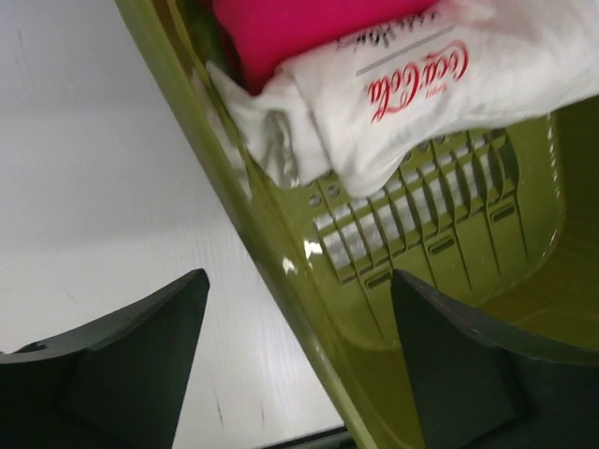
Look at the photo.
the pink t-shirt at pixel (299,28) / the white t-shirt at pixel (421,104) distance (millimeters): 73
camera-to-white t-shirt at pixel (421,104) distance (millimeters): 193
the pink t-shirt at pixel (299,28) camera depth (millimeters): 177
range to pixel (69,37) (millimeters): 220
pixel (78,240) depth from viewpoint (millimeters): 263
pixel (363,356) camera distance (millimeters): 324
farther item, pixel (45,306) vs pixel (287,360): pixel (287,360)
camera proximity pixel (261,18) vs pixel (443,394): pixel (443,394)
